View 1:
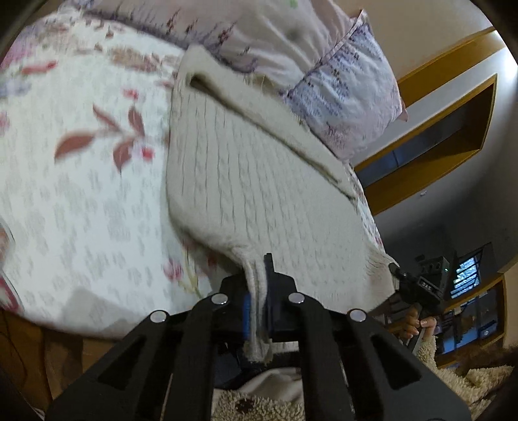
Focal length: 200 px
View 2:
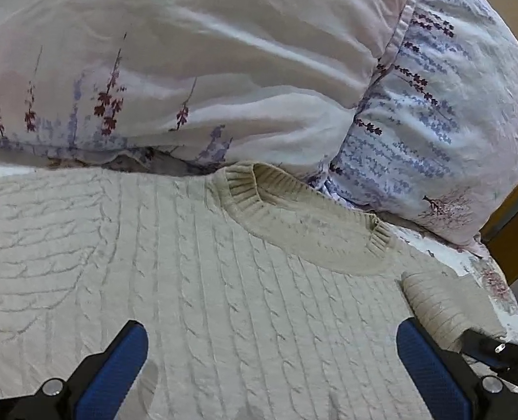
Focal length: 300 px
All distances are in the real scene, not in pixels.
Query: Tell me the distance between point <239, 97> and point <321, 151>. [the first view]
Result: 26.3 cm
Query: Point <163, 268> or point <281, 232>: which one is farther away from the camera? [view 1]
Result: Point <281, 232>
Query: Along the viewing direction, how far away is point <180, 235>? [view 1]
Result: 12.2 cm
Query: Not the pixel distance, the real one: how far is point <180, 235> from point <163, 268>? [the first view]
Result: 2.6 cm
